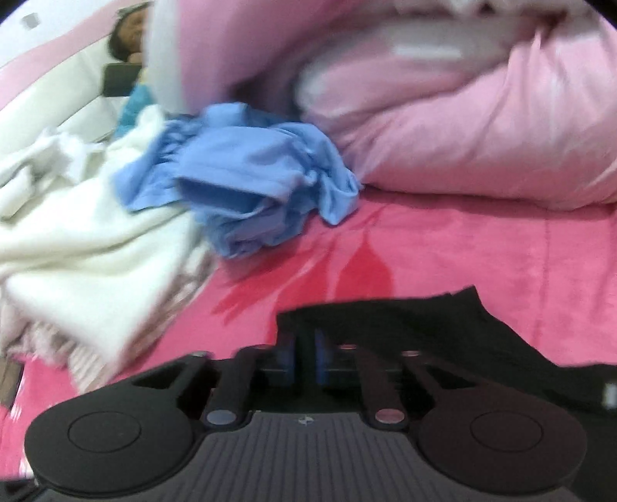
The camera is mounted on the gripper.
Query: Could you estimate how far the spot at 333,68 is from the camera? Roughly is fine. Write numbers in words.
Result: Eighteen centimetres
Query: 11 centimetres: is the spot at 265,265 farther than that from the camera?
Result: Yes
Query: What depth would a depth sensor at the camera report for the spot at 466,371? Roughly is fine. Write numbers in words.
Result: Seven centimetres
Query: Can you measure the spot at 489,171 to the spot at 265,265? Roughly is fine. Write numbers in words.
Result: Seventeen centimetres
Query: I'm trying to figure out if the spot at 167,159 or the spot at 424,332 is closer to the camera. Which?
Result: The spot at 424,332
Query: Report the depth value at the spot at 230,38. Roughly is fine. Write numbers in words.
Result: Seventeen centimetres
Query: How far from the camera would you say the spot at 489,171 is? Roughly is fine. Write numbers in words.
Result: Sixteen centimetres
